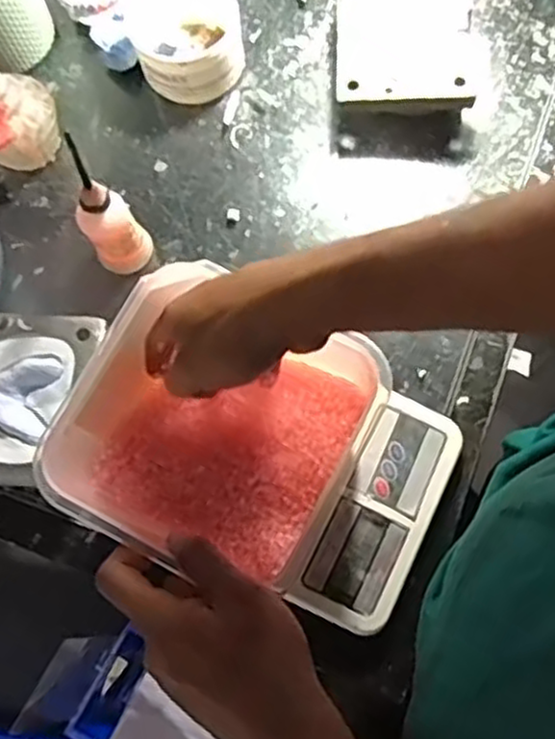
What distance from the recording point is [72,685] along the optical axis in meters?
0.67

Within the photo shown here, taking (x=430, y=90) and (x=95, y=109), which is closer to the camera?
(x=430, y=90)

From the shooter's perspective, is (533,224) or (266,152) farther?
(266,152)

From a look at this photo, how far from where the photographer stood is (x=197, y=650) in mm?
374

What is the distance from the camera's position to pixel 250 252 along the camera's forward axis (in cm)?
61.4

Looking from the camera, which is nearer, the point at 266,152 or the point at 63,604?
the point at 266,152

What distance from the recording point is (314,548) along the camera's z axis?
522 millimetres

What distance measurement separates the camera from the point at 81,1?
0.68 m

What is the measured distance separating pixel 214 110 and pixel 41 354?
269 millimetres

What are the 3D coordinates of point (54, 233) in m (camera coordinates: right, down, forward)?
(-0.187, -0.115, 0.639)

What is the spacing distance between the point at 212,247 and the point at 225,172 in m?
0.07

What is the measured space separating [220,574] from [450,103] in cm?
41.7

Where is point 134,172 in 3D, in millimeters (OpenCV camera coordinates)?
(-123, -171, 650)

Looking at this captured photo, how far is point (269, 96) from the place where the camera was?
0.66 m

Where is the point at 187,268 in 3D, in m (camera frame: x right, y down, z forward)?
(-0.057, -0.065, 0.477)

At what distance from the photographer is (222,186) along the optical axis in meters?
0.64

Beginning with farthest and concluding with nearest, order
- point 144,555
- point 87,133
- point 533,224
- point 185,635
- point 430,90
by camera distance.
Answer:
point 87,133
point 430,90
point 144,555
point 185,635
point 533,224

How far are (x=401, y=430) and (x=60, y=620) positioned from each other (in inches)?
15.24

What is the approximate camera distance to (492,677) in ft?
0.89

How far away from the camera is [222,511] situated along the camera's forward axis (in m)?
0.48

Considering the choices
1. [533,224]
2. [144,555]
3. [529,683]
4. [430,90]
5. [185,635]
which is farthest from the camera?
[430,90]

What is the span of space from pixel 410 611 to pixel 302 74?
47.1cm

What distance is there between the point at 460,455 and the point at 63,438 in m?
0.28
